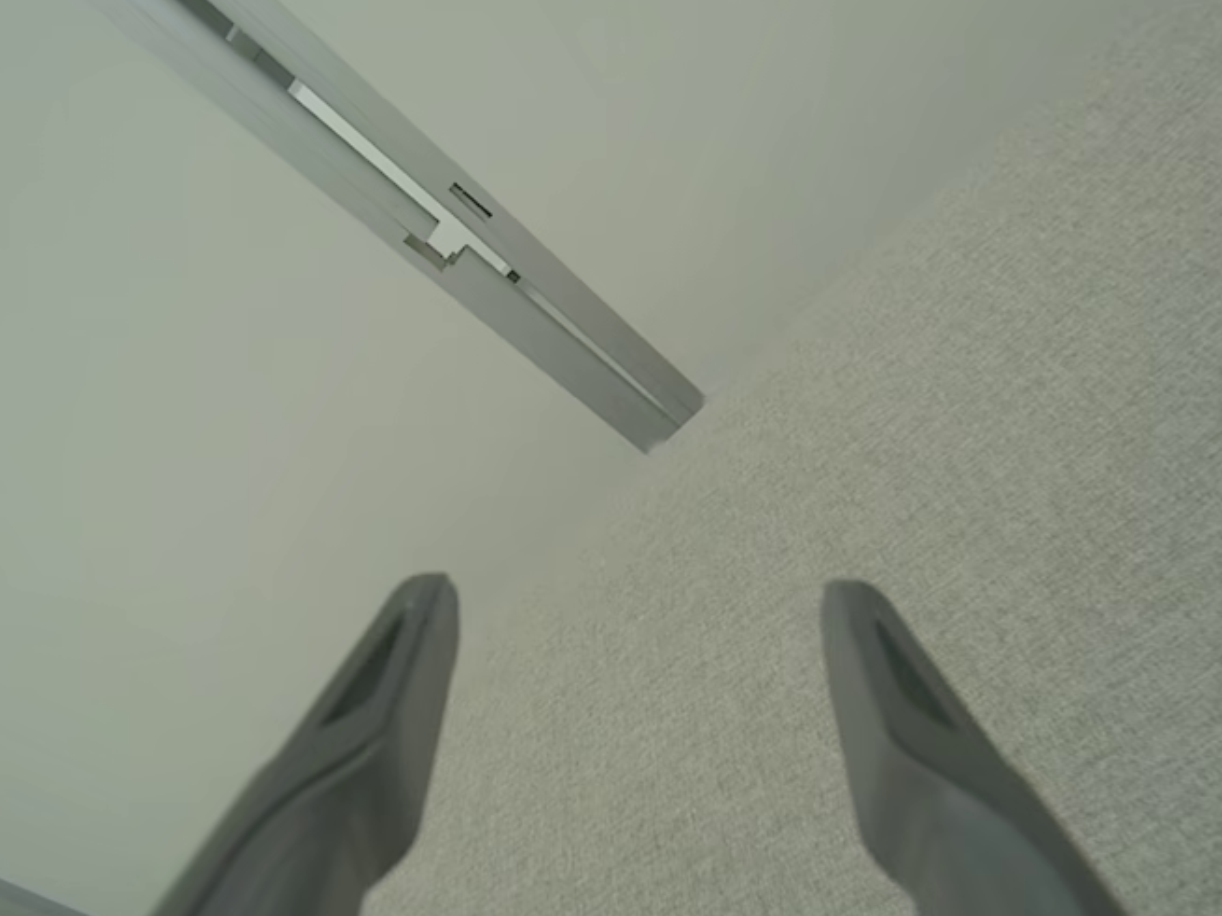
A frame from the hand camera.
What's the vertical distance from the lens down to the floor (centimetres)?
The camera is at 18.3 cm.
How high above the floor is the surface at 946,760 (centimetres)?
It's 11.6 cm up.
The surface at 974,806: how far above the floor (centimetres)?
It's 11.5 cm up.
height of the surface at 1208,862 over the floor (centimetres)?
It's 0.0 cm up.
